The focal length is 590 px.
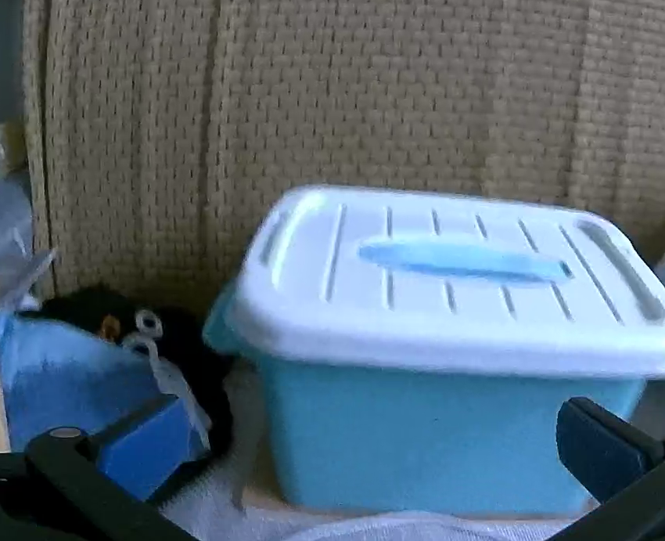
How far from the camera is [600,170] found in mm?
511

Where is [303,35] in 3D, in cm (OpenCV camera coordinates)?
(-2.7, -20.4, 48.2)

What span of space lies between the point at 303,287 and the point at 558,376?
5.73 inches

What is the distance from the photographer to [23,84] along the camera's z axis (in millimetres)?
491

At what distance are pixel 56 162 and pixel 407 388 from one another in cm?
41.2

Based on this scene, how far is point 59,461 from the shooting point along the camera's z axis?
0.09 m

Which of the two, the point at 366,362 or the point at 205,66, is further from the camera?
the point at 205,66

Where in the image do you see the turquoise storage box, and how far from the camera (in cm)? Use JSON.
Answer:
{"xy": [443, 440], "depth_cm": 32.9}

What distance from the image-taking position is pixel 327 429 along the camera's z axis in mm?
333

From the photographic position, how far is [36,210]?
0.52m

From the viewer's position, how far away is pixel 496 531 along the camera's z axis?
356 millimetres

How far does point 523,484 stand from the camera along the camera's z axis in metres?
0.35

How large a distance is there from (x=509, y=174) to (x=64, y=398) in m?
0.42

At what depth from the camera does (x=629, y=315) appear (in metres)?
0.30

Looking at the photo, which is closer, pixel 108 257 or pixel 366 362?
pixel 366 362

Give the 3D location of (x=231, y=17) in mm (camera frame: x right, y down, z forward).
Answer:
(-91, -221, 475)

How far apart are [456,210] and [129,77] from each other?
31.6cm

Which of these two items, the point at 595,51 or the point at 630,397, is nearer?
the point at 630,397
